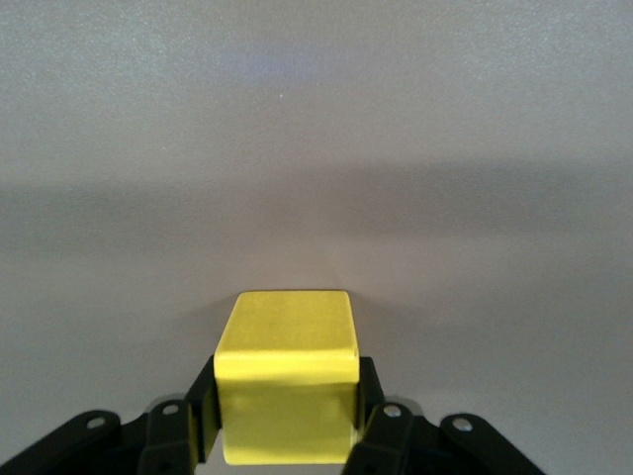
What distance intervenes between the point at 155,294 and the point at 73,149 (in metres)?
0.070

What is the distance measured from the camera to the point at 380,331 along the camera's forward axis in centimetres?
18.4

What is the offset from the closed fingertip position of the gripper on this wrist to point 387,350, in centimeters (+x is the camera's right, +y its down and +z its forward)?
(4.4, -0.5, 2.3)

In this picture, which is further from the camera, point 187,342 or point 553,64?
point 187,342

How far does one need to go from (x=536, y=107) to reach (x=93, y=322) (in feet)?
0.713

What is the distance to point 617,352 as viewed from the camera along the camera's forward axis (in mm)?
191

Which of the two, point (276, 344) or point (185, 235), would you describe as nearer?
point (276, 344)

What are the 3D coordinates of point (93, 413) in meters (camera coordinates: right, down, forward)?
(-0.066, 0.051, 0.111)

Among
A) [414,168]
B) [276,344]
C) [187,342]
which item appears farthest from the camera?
[187,342]

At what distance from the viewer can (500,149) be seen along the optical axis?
6.27 inches

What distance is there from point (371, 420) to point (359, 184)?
92 millimetres

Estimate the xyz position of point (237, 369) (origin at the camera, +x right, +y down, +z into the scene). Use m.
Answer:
(-0.028, 0.045, 0.131)

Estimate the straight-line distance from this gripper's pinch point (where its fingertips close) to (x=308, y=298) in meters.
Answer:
0.035

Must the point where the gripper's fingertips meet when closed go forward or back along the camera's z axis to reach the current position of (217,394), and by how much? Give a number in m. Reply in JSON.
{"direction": "back", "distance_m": 0.027}

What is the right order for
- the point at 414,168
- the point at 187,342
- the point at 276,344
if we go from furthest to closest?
the point at 187,342, the point at 414,168, the point at 276,344

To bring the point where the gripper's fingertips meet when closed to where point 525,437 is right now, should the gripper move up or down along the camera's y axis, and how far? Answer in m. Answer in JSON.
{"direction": "down", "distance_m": 0.048}

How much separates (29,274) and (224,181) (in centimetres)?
10.0

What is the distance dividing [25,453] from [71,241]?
0.309 feet

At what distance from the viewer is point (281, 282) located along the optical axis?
17.5cm

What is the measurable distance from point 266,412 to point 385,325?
7.2 centimetres

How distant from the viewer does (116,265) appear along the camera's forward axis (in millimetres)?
171

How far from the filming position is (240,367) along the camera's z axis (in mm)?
131

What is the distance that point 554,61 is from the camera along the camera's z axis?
0.491 feet

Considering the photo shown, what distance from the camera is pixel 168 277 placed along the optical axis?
173 mm

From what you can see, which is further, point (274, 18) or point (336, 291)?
point (336, 291)

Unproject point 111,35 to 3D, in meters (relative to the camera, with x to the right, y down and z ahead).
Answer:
(-0.079, -0.077, 0.143)

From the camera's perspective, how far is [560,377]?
194 millimetres
